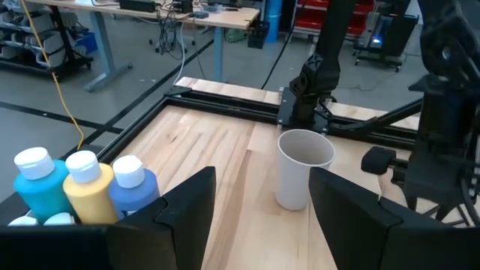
Input: Choose one: which is farther from the gripper's fingertips, the blue bottle at (x=43, y=172) or the yellow bottle at (x=88, y=179)?
A. the yellow bottle B. the blue bottle
Output: B. the blue bottle
Input: To get the tall white cup over to the yellow bottle at (x=88, y=179), would it have to go right or left in the image?
A. right B. left
Output: B. left
Input: camera-relative depth of the yellow bottle at (x=88, y=179) versus the tall white cup: farther or closer?
A. closer B. farther
Output: A. closer
